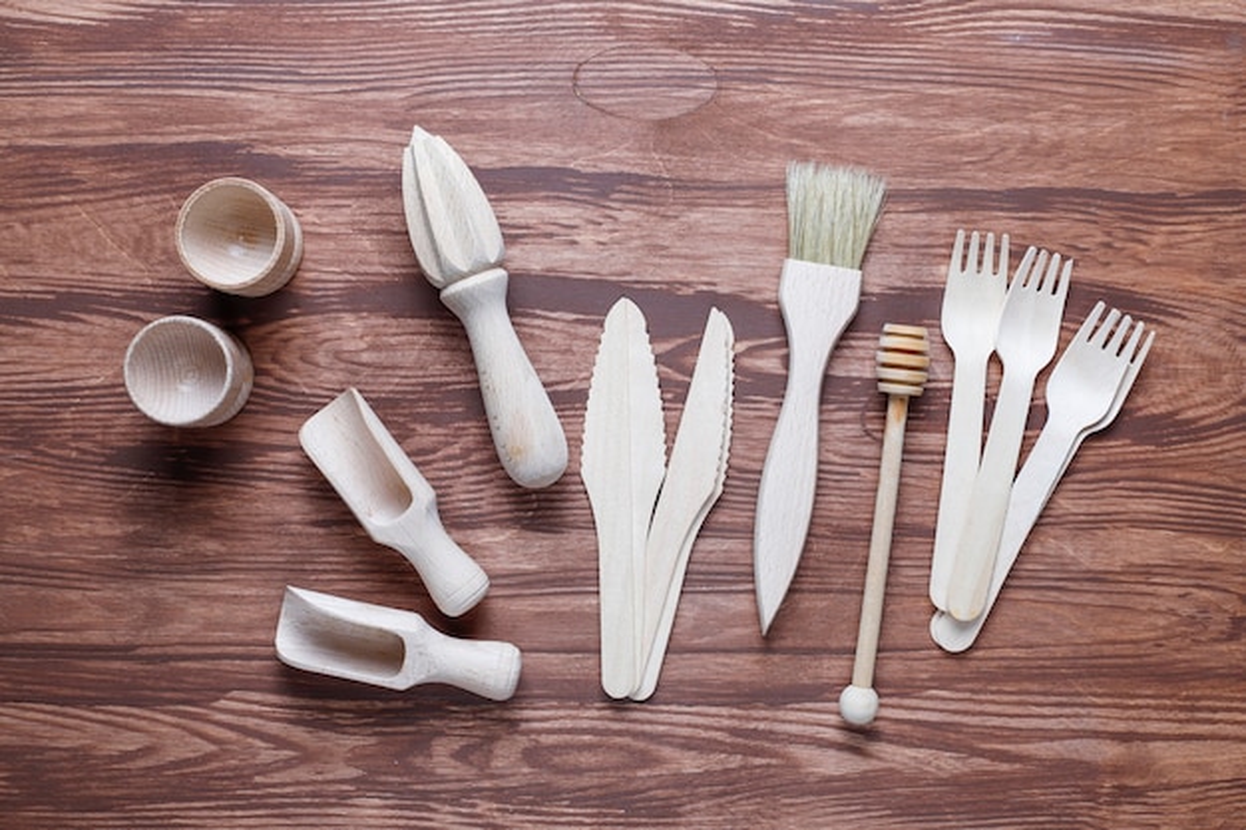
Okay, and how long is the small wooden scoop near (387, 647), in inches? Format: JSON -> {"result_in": 4.0}
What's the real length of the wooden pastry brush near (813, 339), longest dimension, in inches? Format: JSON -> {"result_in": 7.7}
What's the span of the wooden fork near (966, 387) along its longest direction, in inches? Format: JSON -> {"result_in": 6.2}
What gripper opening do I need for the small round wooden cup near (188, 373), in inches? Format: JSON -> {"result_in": 2.1}
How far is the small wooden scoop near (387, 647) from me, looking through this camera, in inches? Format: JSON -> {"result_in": 30.6}
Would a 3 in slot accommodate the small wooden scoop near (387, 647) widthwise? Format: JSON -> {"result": true}
